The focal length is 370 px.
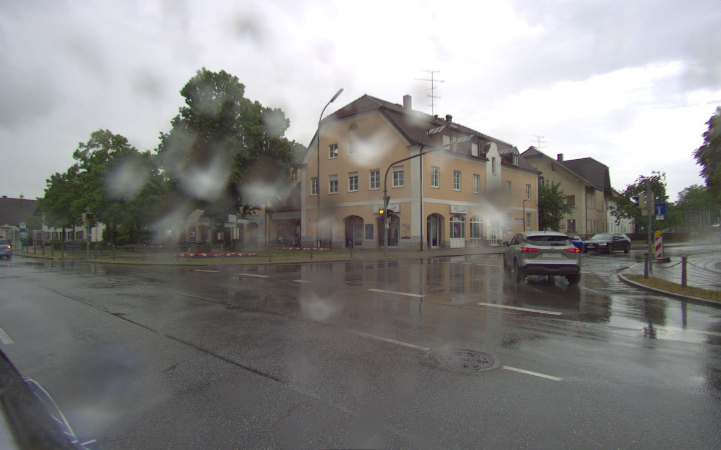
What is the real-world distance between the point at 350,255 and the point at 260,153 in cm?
1201

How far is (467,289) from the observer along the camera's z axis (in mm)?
32408

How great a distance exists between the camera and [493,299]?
3489 centimetres

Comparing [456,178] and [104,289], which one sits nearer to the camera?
[104,289]

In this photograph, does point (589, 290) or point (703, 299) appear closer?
point (703, 299)

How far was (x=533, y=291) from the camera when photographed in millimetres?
10916

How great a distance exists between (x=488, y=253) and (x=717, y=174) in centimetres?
1471

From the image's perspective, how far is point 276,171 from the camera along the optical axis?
28244 millimetres

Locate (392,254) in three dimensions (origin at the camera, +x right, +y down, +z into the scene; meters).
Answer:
(2.66, 2.07, 26.33)

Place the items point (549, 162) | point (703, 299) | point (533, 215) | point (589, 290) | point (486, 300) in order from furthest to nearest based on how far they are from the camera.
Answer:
1. point (549, 162)
2. point (533, 215)
3. point (486, 300)
4. point (589, 290)
5. point (703, 299)

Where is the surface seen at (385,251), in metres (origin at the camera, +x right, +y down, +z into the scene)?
(2.38, 2.09, 29.62)

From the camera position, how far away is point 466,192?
3272 cm

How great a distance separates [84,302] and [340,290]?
2515cm

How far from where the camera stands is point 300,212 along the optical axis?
36584mm

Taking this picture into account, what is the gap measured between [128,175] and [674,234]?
44.0 m

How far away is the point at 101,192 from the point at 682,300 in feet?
151

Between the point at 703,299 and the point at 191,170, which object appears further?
the point at 191,170

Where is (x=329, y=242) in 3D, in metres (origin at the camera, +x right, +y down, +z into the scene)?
(-2.48, 1.80, 36.95)

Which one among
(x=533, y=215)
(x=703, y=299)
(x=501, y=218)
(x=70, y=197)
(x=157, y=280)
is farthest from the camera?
(x=70, y=197)

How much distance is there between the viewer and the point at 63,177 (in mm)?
51145

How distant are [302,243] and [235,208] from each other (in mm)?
9331

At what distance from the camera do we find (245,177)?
86.5ft

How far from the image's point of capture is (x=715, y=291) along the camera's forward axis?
921cm
